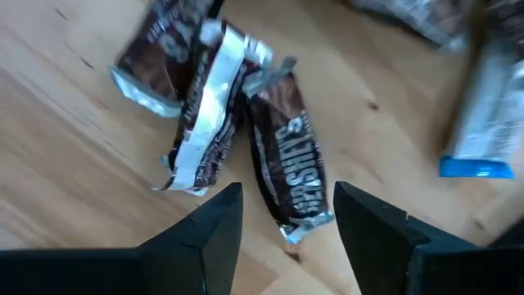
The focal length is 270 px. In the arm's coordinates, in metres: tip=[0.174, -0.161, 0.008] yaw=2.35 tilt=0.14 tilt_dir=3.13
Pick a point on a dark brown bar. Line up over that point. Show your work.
Dark brown bar: pixel (291, 167)
Going straight down, the gripper lands at: (289, 183)
Error right in the image ≈ 0.000 m
Error up in the image ≈ 0.007 m
Image right, in the arm's axes = (cos(yaw), sin(yaw)) = (cos(2.35), sin(2.35)) = (-0.703, 0.711)
Image up, in the arm's axes = (-sin(yaw), cos(yaw)) = (-0.711, -0.703)
Move = error right * image right + error up * image up = 0.000 * (-0.703, 0.711) + 0.007 * (-0.711, -0.703) = (-0.005, -0.005) m
Target = tip + move = (0.174, -0.161) + (-0.005, -0.005) = (0.169, -0.166) m
Distance to move = sqrt((-0.005)^2 + (-0.005)^2) = 0.007 m
Lined up before moving (within 0.02 m)? 0.007 < 0.02, so yes
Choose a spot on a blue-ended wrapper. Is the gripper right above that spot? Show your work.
Blue-ended wrapper: pixel (475, 134)
Going straight down, the gripper lands at: (289, 183)
Error right in the image ≈ 0.090 m
Error up in the image ≈ 0.019 m
Image right, in the arm's axes = (cos(yaw), sin(yaw)) = (cos(2.35), sin(2.35)) = (-0.703, 0.711)
Image up, in the arm's axes = (-sin(yaw), cos(yaw)) = (-0.711, -0.703)
Move = error right * image right + error up * image up = 0.090 * (-0.703, 0.711) + 0.019 * (-0.711, -0.703) = (-0.077, 0.051) m
Target = tip + move = (0.174, -0.161) + (-0.077, 0.051) = (0.097, -0.110) m
Distance to move = sqrt((-0.077)^2 + 0.051^2) = 0.092 m
Lined up (within 0.02 m)? 0.092 >= 0.02, so no
